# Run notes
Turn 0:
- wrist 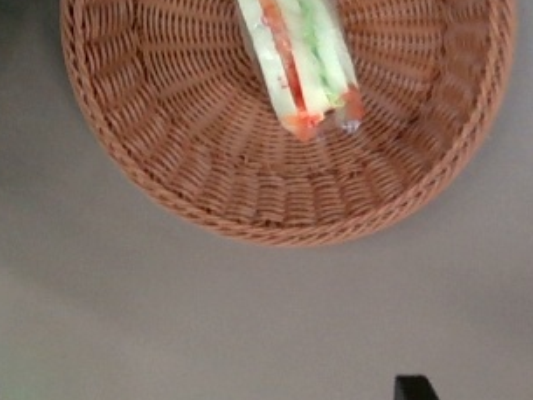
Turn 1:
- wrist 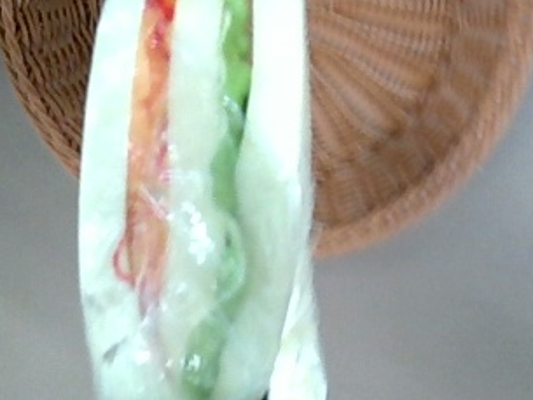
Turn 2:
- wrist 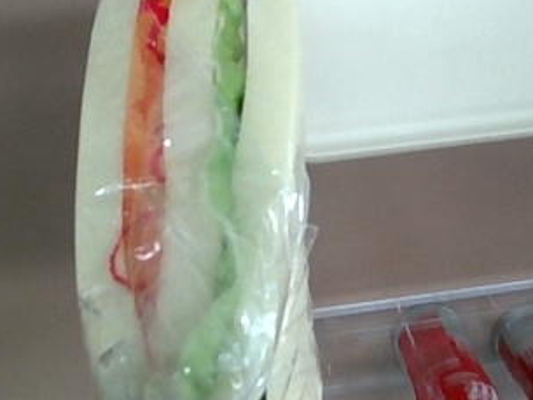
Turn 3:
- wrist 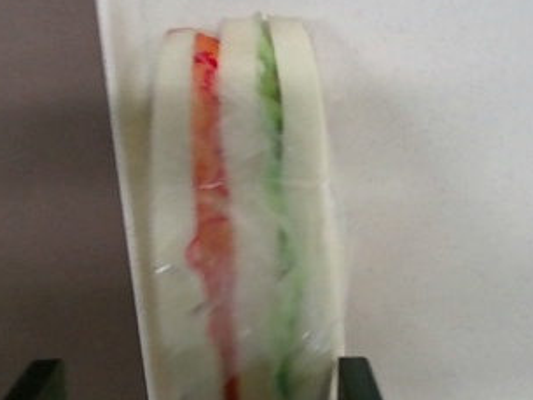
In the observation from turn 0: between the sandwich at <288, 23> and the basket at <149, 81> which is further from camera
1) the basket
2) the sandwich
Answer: 1
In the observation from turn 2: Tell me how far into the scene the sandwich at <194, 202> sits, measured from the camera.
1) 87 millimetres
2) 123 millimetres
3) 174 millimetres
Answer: 2
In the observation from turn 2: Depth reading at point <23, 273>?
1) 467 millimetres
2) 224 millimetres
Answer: 1
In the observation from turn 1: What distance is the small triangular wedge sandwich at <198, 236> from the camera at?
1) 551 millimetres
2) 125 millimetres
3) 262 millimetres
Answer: 2
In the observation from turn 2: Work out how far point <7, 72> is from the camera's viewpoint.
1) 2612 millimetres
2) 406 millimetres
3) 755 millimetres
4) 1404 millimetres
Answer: 2
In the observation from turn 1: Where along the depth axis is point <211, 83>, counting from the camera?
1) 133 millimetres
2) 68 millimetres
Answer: 1
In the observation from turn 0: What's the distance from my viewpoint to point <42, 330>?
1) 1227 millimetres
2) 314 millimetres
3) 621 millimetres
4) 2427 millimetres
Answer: 3
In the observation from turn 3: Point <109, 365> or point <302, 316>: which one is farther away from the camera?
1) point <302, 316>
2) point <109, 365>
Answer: 2
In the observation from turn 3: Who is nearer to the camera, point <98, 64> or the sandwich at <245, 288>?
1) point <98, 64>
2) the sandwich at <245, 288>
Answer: 2
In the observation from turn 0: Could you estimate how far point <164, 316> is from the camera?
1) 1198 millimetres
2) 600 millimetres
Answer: 2
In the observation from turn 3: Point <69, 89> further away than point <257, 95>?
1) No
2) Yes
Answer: 2
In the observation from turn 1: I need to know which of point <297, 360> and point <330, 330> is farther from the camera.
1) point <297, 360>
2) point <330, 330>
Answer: 2
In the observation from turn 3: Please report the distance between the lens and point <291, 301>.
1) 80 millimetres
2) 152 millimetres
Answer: 2
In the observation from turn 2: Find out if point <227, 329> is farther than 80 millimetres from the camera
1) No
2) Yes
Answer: 2
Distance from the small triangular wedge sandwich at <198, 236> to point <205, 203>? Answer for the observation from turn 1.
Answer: 6 millimetres
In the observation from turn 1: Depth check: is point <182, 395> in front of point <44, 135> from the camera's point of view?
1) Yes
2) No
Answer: 1
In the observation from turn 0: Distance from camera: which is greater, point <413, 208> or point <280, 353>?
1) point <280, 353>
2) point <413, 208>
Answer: 1
